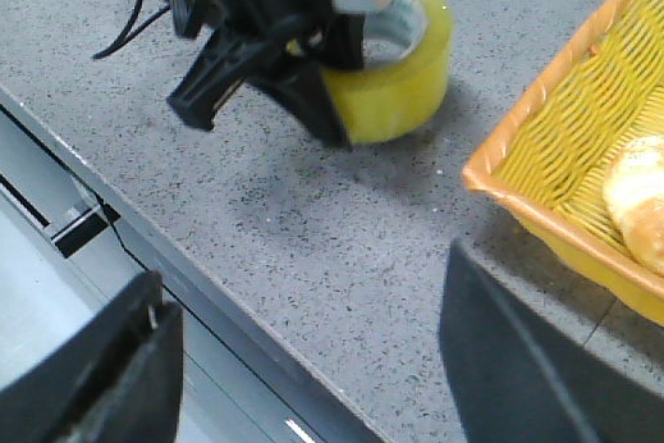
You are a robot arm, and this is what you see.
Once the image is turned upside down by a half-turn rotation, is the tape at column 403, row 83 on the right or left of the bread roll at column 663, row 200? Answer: right
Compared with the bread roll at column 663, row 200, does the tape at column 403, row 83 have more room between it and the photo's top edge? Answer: no
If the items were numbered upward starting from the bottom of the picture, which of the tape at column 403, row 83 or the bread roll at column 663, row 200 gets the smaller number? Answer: the bread roll
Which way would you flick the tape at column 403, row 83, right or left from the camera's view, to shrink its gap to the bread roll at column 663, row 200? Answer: right
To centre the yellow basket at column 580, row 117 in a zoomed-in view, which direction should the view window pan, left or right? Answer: right
